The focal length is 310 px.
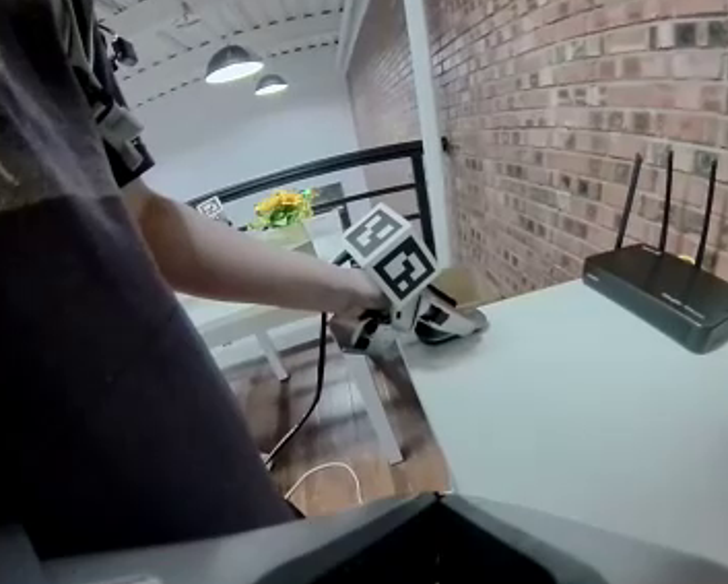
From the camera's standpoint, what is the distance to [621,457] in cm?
19.6

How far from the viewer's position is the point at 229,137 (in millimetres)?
4664

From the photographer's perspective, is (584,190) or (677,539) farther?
(584,190)

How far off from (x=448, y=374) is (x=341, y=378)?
50.41 inches

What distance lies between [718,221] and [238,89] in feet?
18.39

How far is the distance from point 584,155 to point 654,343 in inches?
23.76

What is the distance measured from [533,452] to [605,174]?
727 mm

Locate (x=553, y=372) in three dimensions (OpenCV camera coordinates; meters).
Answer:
(0.223, 0.093, 0.314)

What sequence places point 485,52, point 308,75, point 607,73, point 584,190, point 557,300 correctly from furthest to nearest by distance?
point 308,75 > point 485,52 > point 584,190 > point 607,73 > point 557,300

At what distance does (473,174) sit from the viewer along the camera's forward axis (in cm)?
141.1

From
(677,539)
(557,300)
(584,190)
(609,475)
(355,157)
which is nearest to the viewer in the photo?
(677,539)

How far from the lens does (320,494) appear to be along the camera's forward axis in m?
1.02

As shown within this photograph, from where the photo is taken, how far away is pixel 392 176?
1.82 meters

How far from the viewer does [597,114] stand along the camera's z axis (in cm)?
58.3

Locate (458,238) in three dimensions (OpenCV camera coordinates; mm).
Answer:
(565, -339, 1847)

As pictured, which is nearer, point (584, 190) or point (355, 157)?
point (584, 190)

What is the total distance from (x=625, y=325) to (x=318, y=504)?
1115 millimetres

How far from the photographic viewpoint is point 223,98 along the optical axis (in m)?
4.41

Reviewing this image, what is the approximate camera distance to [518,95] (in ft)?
2.91

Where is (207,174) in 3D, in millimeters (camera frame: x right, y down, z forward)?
(-2491, -1853, 4830)

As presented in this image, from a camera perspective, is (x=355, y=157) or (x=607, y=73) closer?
(x=607, y=73)

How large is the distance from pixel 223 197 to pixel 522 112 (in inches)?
56.57

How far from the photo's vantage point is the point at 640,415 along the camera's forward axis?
0.22 m
